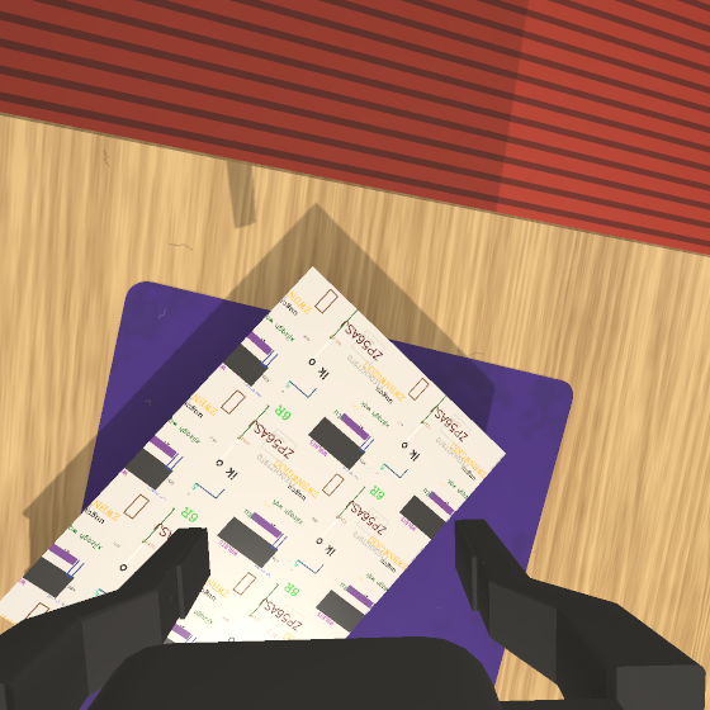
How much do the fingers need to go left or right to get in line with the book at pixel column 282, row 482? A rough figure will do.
Left: 26 millimetres.
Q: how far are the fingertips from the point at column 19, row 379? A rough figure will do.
159 millimetres.
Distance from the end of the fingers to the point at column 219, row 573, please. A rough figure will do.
92 millimetres.
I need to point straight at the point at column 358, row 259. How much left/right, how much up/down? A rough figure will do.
Right: 8 millimetres, then up: 96 millimetres.
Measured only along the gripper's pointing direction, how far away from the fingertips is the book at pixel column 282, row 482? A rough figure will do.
64 millimetres.
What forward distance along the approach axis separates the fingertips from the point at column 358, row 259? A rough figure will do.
93 millimetres.
